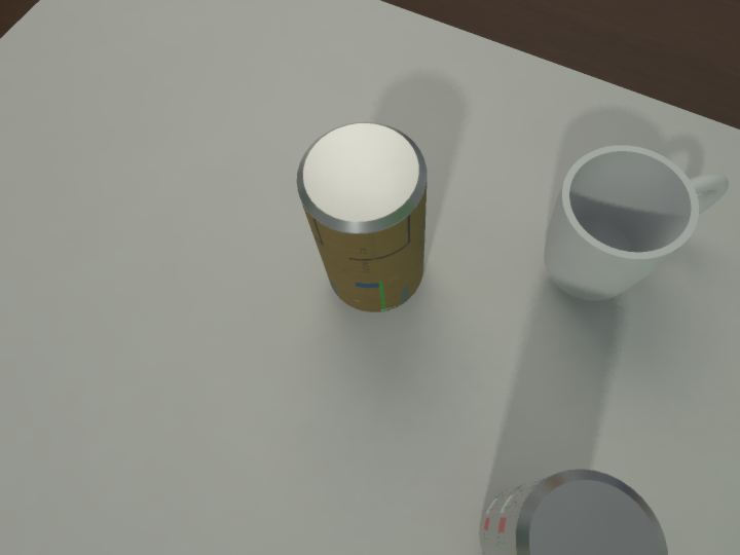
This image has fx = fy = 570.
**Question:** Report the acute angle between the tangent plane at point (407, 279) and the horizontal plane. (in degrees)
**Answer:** about 90 degrees

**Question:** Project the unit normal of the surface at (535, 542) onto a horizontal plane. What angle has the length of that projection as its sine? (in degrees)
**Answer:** about 0 degrees

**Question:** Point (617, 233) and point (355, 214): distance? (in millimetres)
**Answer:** about 207 mm

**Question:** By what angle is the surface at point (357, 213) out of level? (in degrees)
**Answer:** about 0 degrees

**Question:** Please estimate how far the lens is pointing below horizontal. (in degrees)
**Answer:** about 67 degrees

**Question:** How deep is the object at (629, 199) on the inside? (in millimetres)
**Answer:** about 72 mm

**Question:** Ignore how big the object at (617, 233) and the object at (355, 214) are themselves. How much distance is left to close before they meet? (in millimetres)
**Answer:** about 76 mm

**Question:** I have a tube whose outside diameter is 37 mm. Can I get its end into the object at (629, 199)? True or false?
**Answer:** true

